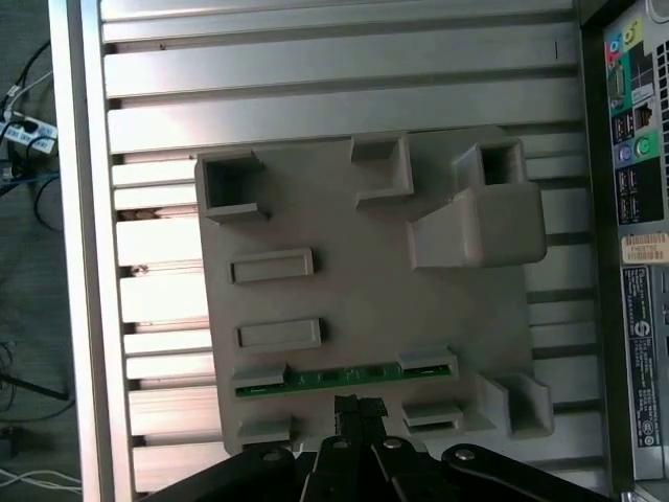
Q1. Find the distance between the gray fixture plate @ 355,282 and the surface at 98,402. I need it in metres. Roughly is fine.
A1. 0.20 m

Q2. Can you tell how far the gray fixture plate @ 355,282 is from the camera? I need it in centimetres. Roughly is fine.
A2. 28 cm

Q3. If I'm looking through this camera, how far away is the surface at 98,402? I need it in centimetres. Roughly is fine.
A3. 29 cm

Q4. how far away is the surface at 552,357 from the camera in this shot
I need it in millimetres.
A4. 288 mm

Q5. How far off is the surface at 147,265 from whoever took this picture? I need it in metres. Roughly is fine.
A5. 0.29 m

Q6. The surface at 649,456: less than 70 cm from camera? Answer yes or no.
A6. yes

